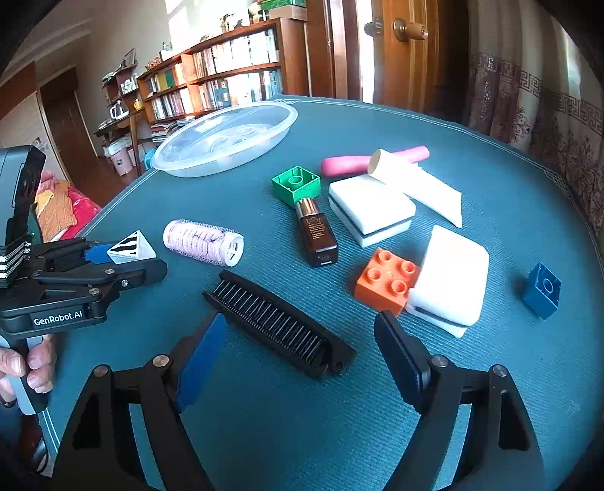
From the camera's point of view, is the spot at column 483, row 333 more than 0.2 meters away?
no
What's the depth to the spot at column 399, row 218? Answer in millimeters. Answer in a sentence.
The spot at column 399, row 218 lies at roughly 154 millimeters from the camera.
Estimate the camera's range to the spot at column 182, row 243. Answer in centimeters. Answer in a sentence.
The camera is separated from the spot at column 182, row 243 by 16.5 centimeters.
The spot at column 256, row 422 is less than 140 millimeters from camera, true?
yes
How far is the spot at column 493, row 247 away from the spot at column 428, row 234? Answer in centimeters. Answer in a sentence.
The direct distance between the spot at column 493, row 247 and the spot at column 428, row 234 works out to 6.7 centimeters.
